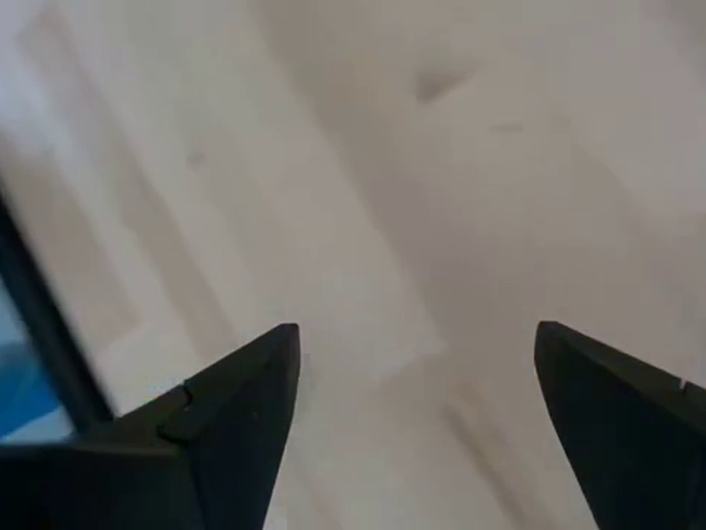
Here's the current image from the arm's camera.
Quick check: how far is point (390,184) from point (615,203)?
(a) 18 cm (b) 9 cm
Answer: b
Estimate the distance from the camera to point (68,276).
(a) 28 cm (b) 16 cm
Answer: a
Work out which of point (661,68) and point (56,127) is closer to the camera.
(a) point (661,68) (b) point (56,127)
Answer: a
How much distance separates the camera from point (66,22)?
(a) 42 cm (b) 67 cm (c) 27 cm
Answer: c
Does point (390,184) sit beyond the 50 cm mark from the camera?
(a) No (b) Yes
Answer: a
From this vantage point, how far off is point (506,231)?
(a) 20 cm (b) 11 cm
Answer: a
If you measured straight from point (66,22) to point (56,127) with a ruler, what would you get?
(a) 12 cm (b) 54 cm (c) 6 cm (d) 25 cm
Answer: c
What is the true 3D distance from point (68,276) to point (506,231)?
(a) 17 cm (b) 24 cm
Answer: b
